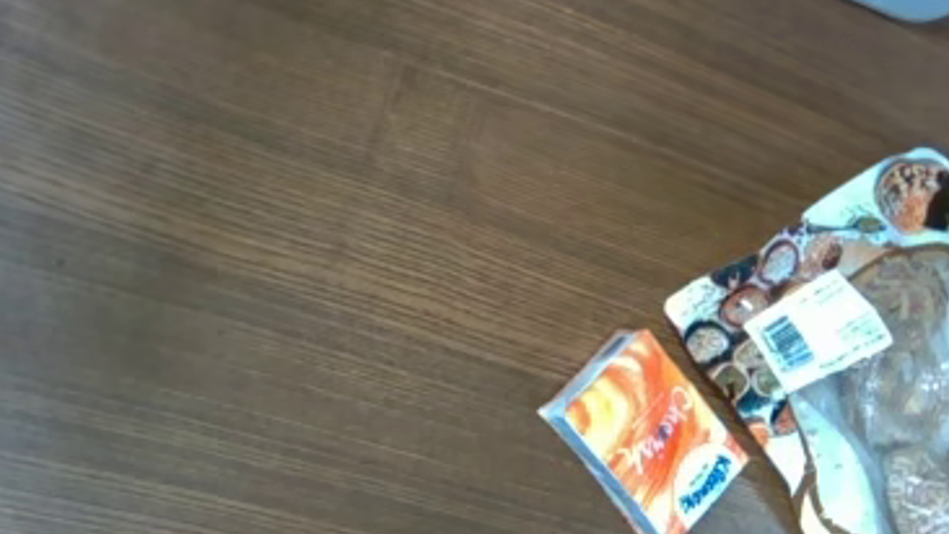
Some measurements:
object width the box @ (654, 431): 7.4 cm
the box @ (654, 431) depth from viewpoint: 32.7 cm
